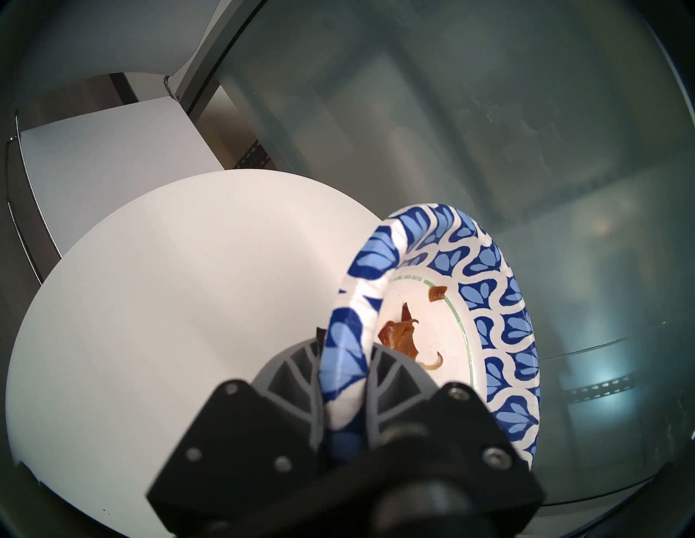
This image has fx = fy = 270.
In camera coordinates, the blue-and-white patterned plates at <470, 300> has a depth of nineteen centimetres.
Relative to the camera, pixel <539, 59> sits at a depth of forty-four centimetres.
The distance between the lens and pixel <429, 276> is eighteen centimetres.
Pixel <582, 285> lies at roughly sixty-three centimetres from the camera.
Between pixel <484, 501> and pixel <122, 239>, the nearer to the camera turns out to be pixel <484, 501>.
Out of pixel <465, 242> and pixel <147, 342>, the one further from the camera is pixel <147, 342>.
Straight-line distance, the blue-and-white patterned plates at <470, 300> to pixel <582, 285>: seventy centimetres.
